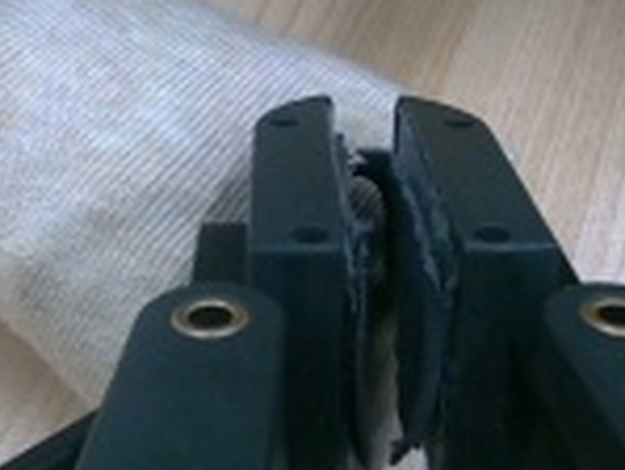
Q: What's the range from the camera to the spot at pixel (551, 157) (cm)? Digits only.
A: 14.5
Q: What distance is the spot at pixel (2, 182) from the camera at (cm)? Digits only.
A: 9.8
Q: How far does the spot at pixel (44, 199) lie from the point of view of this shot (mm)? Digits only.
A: 98
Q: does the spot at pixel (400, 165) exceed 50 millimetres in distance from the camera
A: Yes.
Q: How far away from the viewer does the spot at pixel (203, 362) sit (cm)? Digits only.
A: 6.1
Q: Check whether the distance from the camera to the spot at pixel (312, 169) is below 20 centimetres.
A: Yes.
